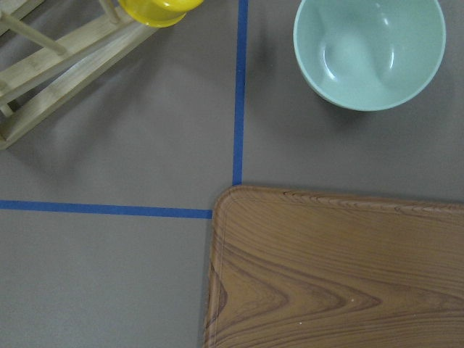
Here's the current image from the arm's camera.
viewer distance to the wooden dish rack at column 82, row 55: 12.0 inches.
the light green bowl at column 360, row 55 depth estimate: 13.8 inches.
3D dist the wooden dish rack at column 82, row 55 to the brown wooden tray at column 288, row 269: 11.3 inches.
